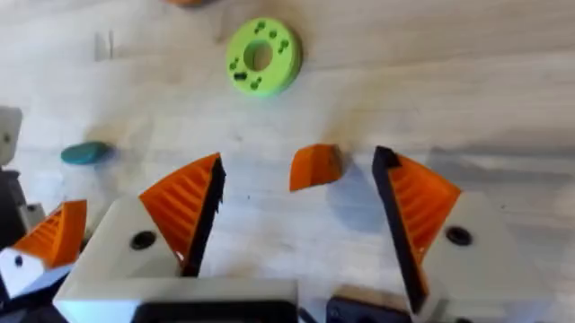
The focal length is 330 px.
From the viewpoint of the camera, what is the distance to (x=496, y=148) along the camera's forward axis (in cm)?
30.3

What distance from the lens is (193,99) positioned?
1.473 ft

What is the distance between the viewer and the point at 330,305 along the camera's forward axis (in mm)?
347

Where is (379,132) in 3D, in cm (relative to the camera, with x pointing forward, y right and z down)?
(34.7, 9.3, -2.6)

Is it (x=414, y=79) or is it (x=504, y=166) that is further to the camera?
(x=414, y=79)

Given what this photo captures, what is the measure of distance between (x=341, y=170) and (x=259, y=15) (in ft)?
0.74

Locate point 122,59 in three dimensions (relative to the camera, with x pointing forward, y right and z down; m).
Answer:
(0.515, -0.265, -0.153)

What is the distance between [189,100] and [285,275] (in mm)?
264

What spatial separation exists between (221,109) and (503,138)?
1.039 feet

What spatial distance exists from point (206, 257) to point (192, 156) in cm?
13.4

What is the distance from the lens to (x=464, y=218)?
179 millimetres

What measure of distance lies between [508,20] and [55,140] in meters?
0.67

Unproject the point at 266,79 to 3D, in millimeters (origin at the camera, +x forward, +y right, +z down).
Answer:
(374, -29, -89)

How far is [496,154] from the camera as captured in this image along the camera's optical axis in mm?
302

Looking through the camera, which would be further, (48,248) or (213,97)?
(213,97)

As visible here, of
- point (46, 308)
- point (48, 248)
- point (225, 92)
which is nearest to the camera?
point (48, 248)

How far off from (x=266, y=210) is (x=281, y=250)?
50 millimetres

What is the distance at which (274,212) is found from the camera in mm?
389

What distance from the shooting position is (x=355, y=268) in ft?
1.14

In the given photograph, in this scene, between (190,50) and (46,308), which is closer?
(46,308)

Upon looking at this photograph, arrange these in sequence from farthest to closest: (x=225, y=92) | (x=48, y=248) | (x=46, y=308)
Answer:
1. (x=225, y=92)
2. (x=46, y=308)
3. (x=48, y=248)

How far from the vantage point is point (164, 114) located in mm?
468

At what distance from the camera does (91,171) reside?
1.707 ft
